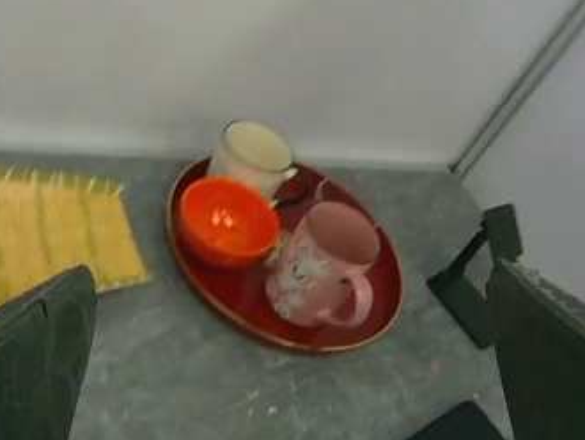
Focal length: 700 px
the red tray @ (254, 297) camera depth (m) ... 0.763
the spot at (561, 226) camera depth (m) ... 1.025
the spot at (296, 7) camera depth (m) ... 0.813
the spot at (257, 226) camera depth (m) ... 0.782
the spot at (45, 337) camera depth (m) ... 0.121
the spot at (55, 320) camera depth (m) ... 0.126
